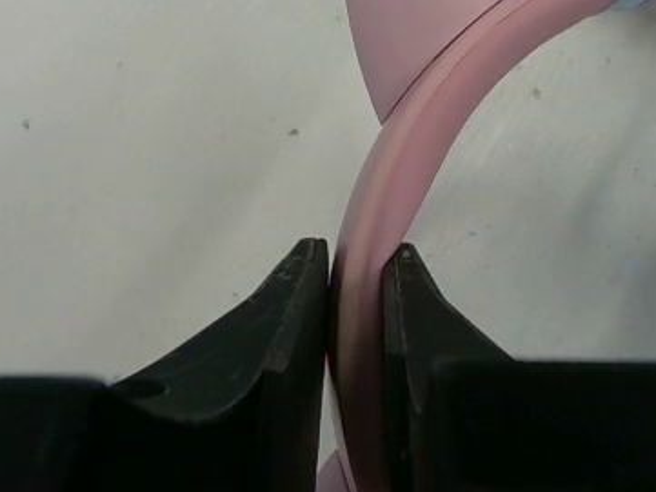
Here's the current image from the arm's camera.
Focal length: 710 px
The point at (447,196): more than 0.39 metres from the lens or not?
No.
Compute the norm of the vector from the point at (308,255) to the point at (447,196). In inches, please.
Approx. 6.3 inches.
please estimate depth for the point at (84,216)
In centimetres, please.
Approx. 29.0 centimetres.
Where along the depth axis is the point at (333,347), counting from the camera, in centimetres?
Approx. 12.8 centimetres.
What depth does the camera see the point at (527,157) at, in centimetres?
Approx. 28.4 centimetres.
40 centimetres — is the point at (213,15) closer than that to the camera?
Yes.
